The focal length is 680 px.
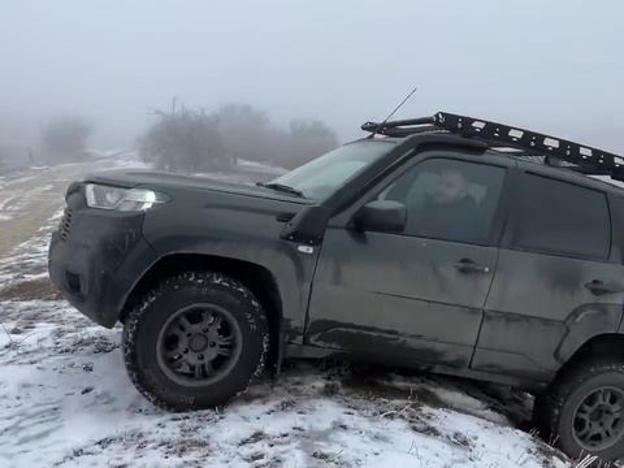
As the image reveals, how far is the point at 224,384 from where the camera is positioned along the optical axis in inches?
169

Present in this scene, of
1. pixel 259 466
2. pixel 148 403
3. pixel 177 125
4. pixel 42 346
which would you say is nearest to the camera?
pixel 259 466

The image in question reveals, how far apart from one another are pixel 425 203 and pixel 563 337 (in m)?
1.36

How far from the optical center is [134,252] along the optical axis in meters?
4.13

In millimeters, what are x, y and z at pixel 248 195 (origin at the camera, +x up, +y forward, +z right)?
(246, 4397, -404)

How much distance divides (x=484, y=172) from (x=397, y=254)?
3.00 ft

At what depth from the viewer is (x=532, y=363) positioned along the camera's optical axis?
477 centimetres

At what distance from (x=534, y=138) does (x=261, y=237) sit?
7.13 ft

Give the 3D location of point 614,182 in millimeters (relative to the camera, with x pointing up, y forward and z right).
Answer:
(399, 5281, 2347)

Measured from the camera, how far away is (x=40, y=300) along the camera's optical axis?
7.51 meters

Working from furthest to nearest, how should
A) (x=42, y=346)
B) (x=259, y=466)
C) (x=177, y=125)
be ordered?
(x=177, y=125)
(x=42, y=346)
(x=259, y=466)

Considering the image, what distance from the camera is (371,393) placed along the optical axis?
4815 millimetres

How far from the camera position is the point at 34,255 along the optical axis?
11006mm

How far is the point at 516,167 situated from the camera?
4826 mm

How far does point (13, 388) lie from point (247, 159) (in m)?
58.9

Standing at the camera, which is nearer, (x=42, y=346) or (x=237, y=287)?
(x=237, y=287)

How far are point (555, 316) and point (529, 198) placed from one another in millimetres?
841

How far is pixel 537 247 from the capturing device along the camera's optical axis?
15.5ft

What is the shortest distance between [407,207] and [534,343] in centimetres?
132

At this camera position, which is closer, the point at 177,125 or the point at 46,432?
the point at 46,432

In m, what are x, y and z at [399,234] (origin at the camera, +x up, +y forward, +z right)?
(0.00, 4.44, 0.57)

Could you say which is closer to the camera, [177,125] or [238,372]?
[238,372]

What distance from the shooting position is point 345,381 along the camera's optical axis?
5.00 m
